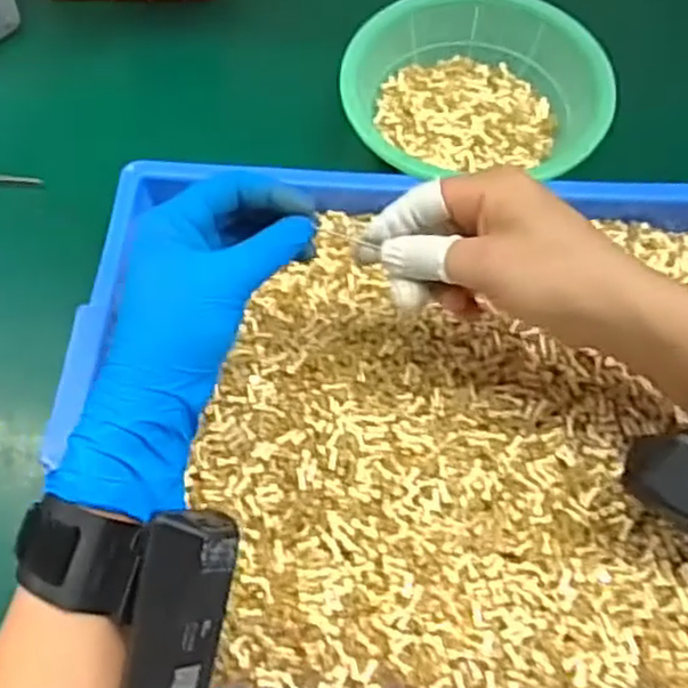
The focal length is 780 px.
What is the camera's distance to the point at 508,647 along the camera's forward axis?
1.218ft

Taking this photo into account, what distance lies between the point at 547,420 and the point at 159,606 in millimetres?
214

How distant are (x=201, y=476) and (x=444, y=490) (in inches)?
4.72

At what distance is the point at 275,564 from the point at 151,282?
150mm

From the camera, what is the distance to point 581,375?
0.42 meters

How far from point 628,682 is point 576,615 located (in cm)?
3.0

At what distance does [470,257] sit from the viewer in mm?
341

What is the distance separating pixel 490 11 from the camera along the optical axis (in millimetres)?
541

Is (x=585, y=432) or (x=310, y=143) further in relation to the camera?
(x=310, y=143)

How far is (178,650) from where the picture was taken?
29.2 cm

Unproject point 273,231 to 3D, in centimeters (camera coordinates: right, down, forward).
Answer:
(-3.3, -5.2, 35.2)

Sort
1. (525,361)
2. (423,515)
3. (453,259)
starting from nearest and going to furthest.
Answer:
(453,259), (423,515), (525,361)

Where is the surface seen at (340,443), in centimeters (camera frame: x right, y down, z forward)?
(-0.3, 4.9, 40.5)

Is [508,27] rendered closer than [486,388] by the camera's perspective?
No

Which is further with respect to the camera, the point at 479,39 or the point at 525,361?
the point at 479,39

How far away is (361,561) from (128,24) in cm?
45.2

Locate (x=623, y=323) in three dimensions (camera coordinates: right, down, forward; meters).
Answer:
(0.114, -0.010, 0.336)

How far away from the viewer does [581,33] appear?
0.49 m

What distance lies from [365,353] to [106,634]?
192 mm

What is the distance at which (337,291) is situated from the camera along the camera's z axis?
1.507 feet

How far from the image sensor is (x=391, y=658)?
36.1cm

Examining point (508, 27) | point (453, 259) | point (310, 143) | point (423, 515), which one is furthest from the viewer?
point (310, 143)

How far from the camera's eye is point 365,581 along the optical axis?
1.225ft
